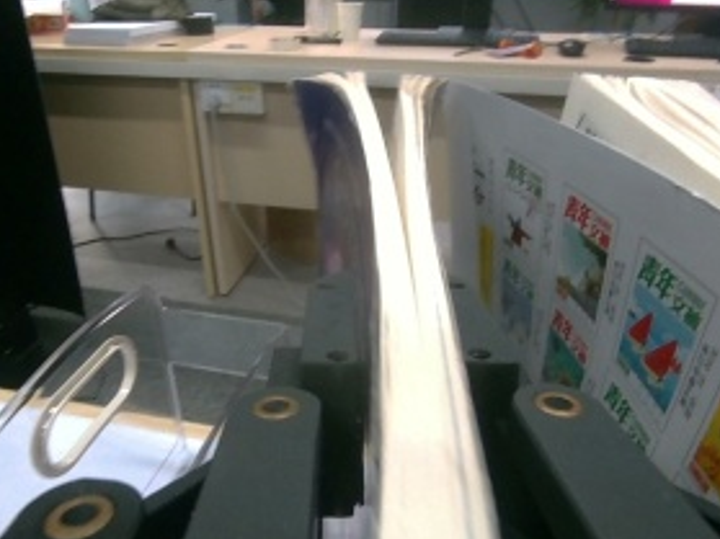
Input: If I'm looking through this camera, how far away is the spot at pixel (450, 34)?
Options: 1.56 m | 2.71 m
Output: 1.56 m
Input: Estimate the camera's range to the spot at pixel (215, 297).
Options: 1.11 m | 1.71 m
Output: 1.71 m
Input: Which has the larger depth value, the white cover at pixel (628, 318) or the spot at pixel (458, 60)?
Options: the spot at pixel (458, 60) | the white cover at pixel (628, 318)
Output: the spot at pixel (458, 60)
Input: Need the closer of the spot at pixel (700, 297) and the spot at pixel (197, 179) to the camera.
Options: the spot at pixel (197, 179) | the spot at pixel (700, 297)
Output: the spot at pixel (700, 297)
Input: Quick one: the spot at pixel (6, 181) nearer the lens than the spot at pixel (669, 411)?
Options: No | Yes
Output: No
